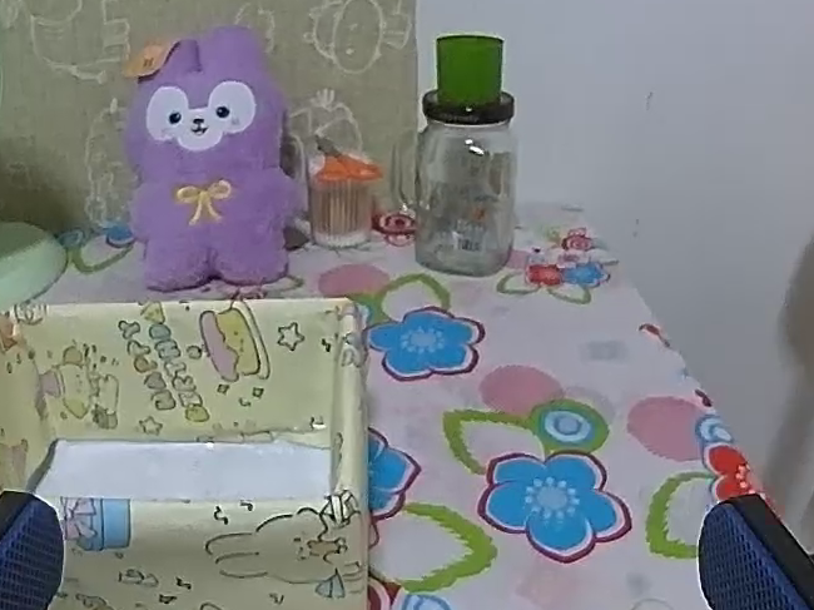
Would the purple plush rabbit go between two walls 7 centimeters apart? True or false?
False
What distance separates the pale yellow fabric box at 234,579 from the purple plush rabbit at 213,199 in centimeters? Leave out the unit.
36.7
Nearer to camera: the green lid, or the pale yellow fabric box?
pale yellow fabric box
